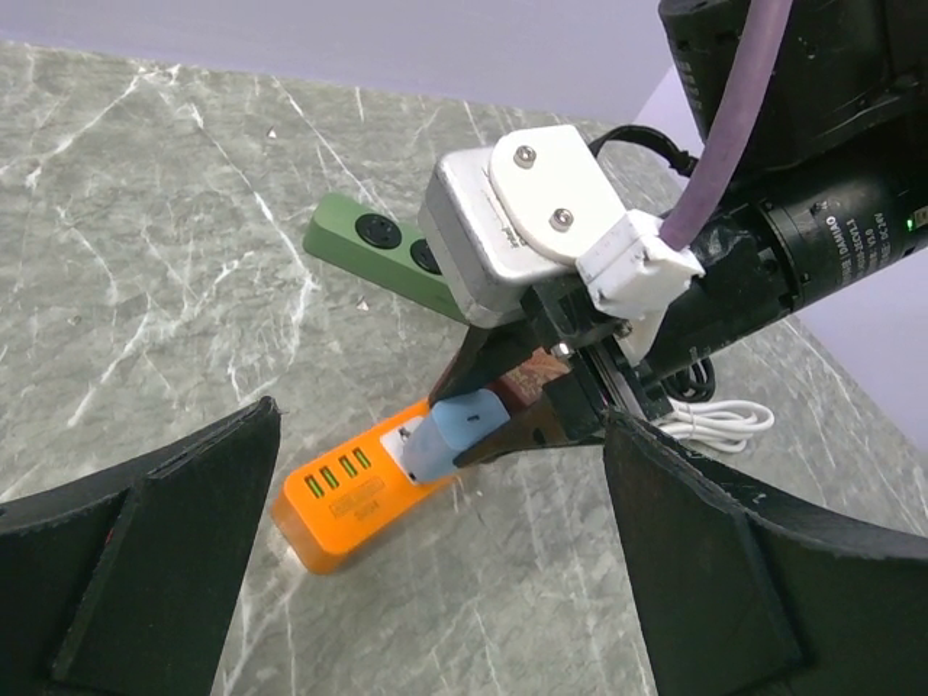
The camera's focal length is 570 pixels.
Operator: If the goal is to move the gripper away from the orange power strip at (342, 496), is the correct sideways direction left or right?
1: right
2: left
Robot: 1: right
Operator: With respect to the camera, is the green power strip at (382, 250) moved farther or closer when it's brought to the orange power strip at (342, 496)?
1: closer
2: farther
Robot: 1: closer
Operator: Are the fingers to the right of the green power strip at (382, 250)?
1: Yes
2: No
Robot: 1: Yes
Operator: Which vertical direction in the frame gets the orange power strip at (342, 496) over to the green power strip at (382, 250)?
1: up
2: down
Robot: 1: up
